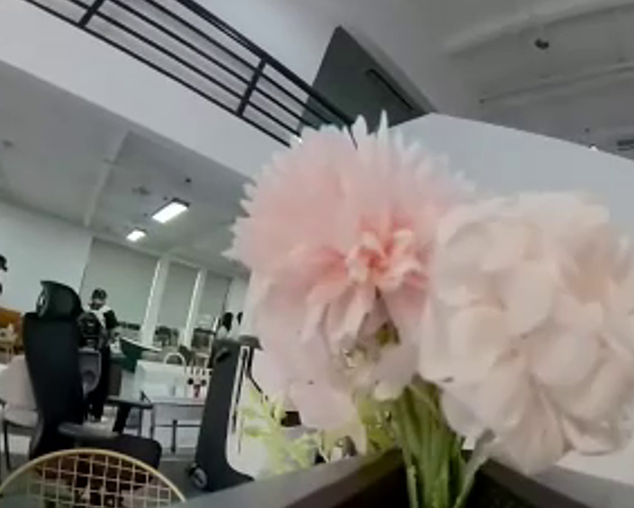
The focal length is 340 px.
<question>Depth of the spot at [160, 392] from the viewer? Measure in feet. Answer in a sentence.</question>
<answer>Measured from the camera, the spot at [160, 392] is 8.8 feet away.</answer>
<question>Find the distance between the spot at [401, 39] and the camera. Measure in feet. Answer in a sentence.</question>
<answer>The spot at [401, 39] is at a depth of 15.7 feet.</answer>
<question>In this picture, how far from the camera is the spot at [545, 37]? Measure in feet. Answer in a sentence.</question>
<answer>The range from the camera to the spot at [545, 37] is 14.9 feet.</answer>
<question>Give the depth of the spot at [612, 185] relative to the camera. Measure in feet. Answer in a sentence.</question>
<answer>In this image, the depth of the spot at [612, 185] is roughly 6.0 feet.</answer>
<question>how far apart the spot at [374, 84] and the spot at [554, 12]
Measure in feet. Answer in a sentence.</question>
<answer>A straight line from the spot at [374, 84] to the spot at [554, 12] would be 11.3 feet long.</answer>
<question>Tell me the distance from the viewpoint to the spot at [554, 12]. Measure in feet. Answer in a sentence.</question>
<answer>The distance from the camera to the spot at [554, 12] comes out to 13.0 feet.</answer>
